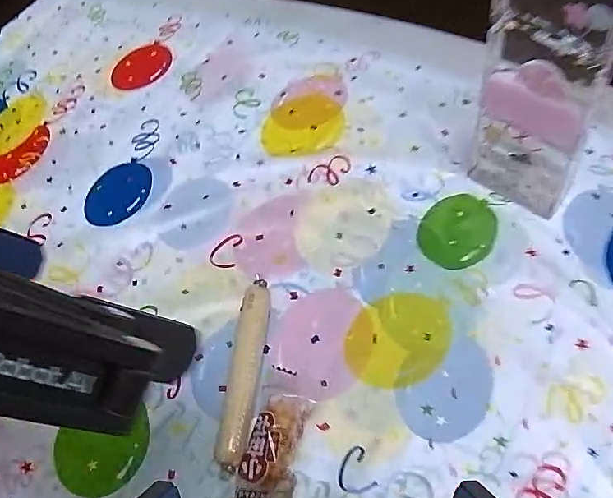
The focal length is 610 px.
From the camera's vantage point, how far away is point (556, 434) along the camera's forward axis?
9.01 inches

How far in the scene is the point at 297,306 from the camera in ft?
0.898

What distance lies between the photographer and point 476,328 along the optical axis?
0.260 m

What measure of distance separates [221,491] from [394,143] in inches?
7.73

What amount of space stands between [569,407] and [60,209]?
0.275 m

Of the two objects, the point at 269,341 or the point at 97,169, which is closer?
the point at 269,341

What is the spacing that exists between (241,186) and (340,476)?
15.7 centimetres

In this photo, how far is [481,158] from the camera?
0.293 metres

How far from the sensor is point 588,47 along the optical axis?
20.9 centimetres

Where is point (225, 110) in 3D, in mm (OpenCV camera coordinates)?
(-47, -82, 352)

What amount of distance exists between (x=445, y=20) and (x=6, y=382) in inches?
64.40

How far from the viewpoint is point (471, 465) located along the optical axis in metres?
0.225

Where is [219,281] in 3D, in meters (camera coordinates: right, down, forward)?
(-0.040, 0.015, 0.285)

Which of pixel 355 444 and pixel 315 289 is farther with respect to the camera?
pixel 315 289

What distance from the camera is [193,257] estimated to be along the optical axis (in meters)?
0.294

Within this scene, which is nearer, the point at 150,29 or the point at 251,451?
the point at 251,451

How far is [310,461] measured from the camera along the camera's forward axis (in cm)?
23.3

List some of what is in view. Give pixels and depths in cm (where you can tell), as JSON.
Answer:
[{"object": "small wrapped snack", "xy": [271, 444], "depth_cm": 22.8}, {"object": "tan sausage stick", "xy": [244, 372], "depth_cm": 24.9}, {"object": "clear tall plastic box", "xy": [559, 62]}]
